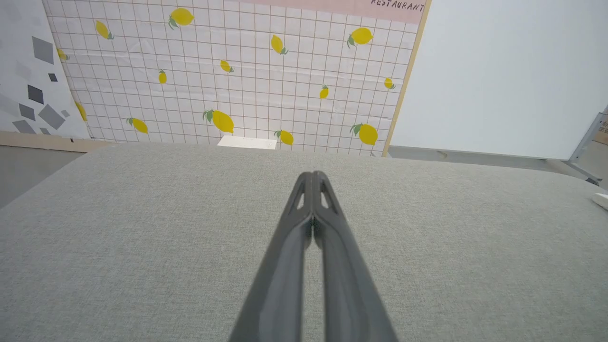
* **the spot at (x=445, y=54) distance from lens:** 985 mm
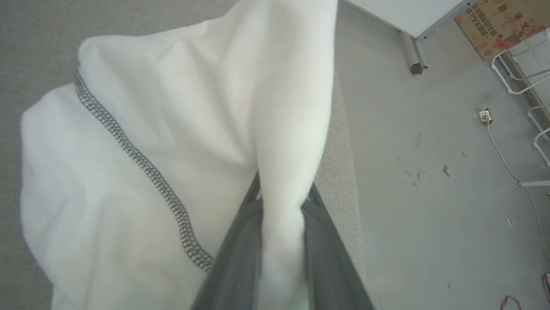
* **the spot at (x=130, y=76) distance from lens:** 121 mm
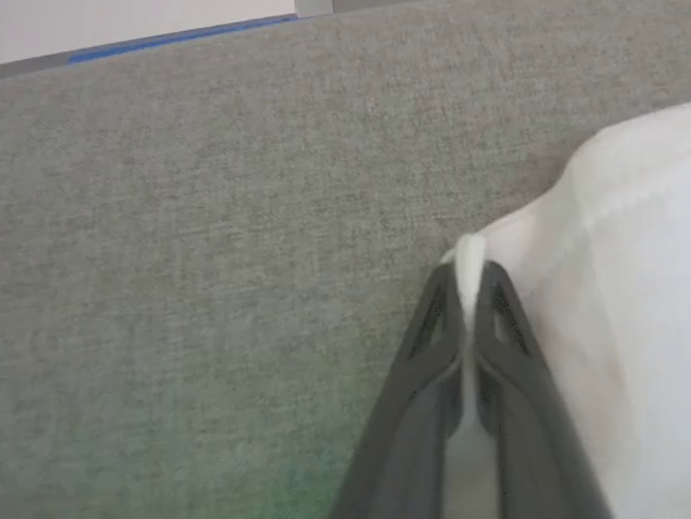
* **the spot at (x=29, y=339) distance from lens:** 117 mm
